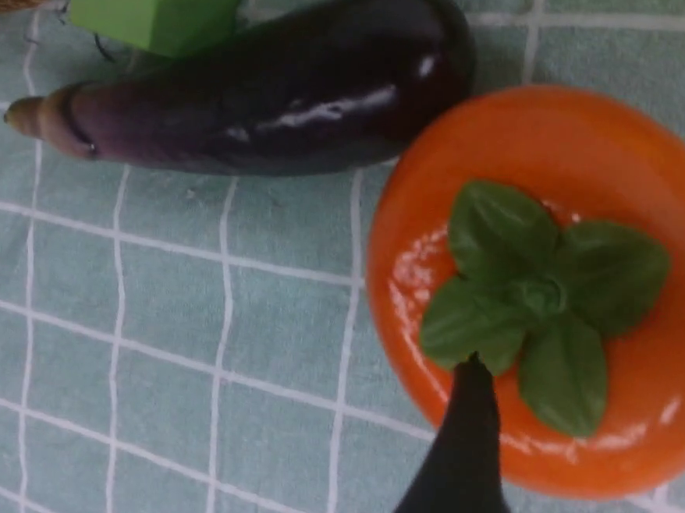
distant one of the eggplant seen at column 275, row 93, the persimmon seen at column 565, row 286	The eggplant.
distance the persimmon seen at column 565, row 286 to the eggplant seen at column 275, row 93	95 mm.
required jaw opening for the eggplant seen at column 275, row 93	39 mm.
